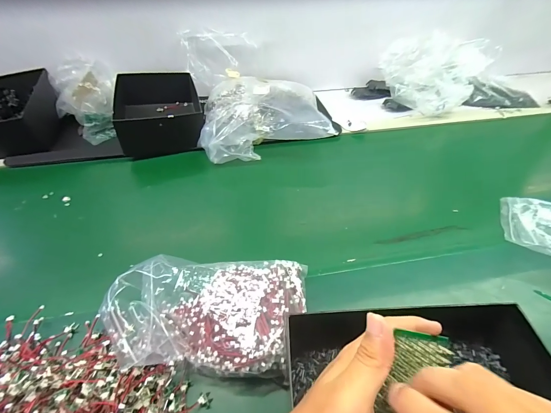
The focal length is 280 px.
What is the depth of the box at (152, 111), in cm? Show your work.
Edge pixels: (112, 115), (203, 115)
Real size ≈ 22.8 cm
Apparent size = 203 − 112 = 91 px
Depth = focal length × real size ÷ apparent size = 280 × 22.8 ÷ 91 = 70.2 cm
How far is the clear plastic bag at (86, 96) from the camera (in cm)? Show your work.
Edge pixels: (94, 60), (94, 145)
Real size ≈ 21.6 cm
Apparent size = 145 − 60 = 85 px
Depth = focal length × real size ÷ apparent size = 280 × 21.6 ÷ 85 = 71.2 cm
